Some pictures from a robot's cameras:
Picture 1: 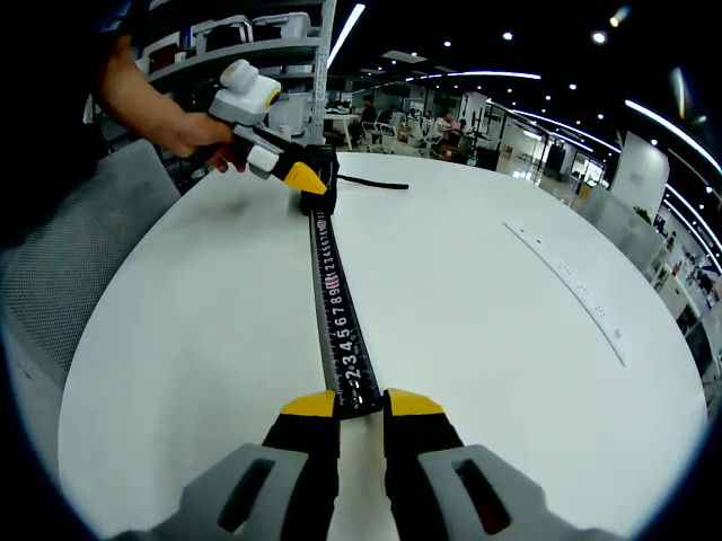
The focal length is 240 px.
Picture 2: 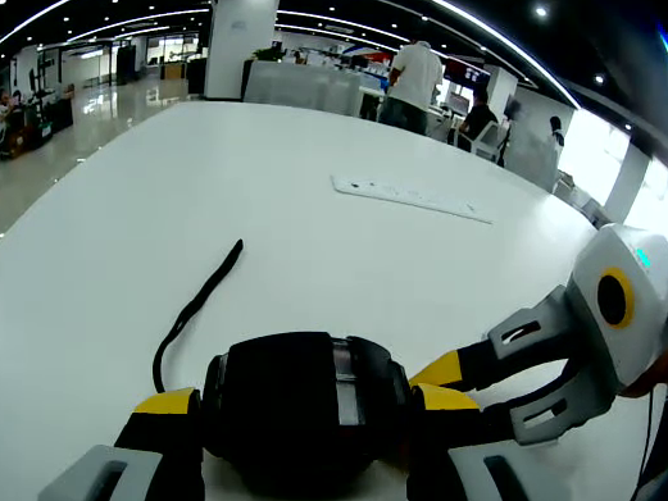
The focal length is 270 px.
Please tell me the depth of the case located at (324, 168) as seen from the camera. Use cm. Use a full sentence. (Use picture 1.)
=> From where the picture was taken, the case located at (324, 168) is about 26.2 cm away.
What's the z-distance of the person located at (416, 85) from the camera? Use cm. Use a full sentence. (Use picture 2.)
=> The person located at (416, 85) sits 213.2 cm from the camera.
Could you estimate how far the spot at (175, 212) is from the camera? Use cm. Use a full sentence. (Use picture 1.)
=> The spot at (175, 212) lies at roughly 29.4 cm from the camera.
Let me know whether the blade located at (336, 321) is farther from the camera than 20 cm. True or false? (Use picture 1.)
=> False
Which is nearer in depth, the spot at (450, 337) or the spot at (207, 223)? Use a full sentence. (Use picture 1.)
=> Checking the spot at (450, 337) against the spot at (207, 223), the one with less depth is the spot at (450, 337).
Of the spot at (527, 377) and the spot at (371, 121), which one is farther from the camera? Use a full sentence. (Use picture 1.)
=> Comparing how far the spot at (371, 121) and the spot at (527, 377) are from the camera, the farther is the spot at (371, 121).
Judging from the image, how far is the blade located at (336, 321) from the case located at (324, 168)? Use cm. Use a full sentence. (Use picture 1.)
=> The straight-line distance between the blade located at (336, 321) and the case located at (324, 168) is 19.5 cm.
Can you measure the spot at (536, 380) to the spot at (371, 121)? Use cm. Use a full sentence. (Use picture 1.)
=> The estimated distance from the spot at (371, 121) to the spot at (536, 380) is 503.5 cm.
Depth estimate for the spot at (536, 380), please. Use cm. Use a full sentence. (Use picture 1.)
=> The camera sees the spot at (536, 380) at a depth of 14.0 cm.
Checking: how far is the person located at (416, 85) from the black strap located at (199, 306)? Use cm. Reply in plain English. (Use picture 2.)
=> Straight-line distance, the person located at (416, 85) to the black strap located at (199, 306): 267.7 cm.
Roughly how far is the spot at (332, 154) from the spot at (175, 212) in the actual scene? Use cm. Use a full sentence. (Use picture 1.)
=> The spot at (175, 212) lies at a distance from the spot at (332, 154) of about 28.1 cm.
